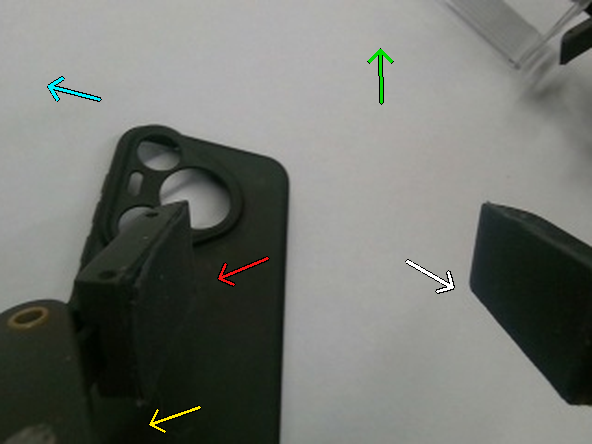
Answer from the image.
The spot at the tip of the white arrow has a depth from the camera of 213 mm.
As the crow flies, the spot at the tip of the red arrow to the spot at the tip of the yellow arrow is 58 mm.
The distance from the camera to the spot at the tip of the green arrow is 288 mm.
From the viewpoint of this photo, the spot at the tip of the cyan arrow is 178 mm away.
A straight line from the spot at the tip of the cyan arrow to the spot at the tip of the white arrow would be 219 mm long.
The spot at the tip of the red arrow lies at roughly 158 mm from the camera.
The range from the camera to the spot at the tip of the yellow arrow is 115 mm.
